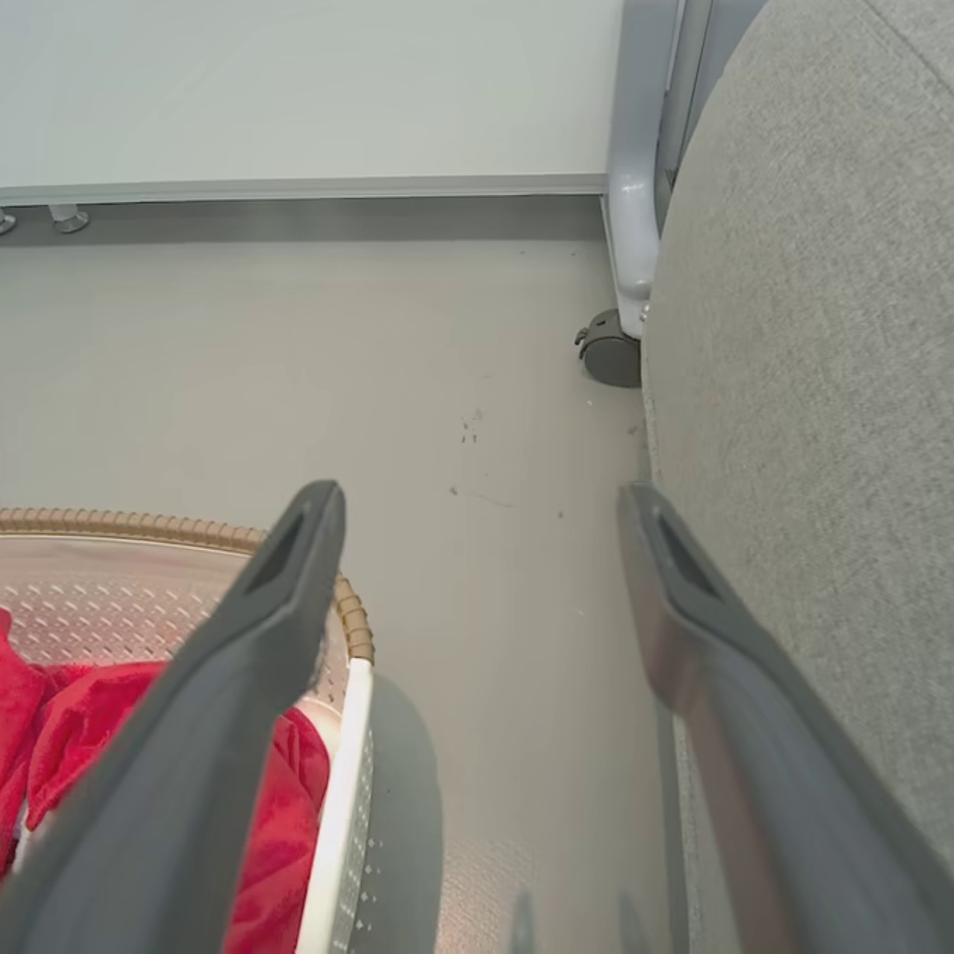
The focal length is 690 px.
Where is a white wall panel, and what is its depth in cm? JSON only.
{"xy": [118, 58], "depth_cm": 56.9}
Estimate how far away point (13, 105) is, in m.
0.61
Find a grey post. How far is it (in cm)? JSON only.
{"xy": [644, 125], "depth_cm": 56.7}
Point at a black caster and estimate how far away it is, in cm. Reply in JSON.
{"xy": [608, 355], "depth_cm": 53.8}
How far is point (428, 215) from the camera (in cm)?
72.6
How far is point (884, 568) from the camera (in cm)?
14.4
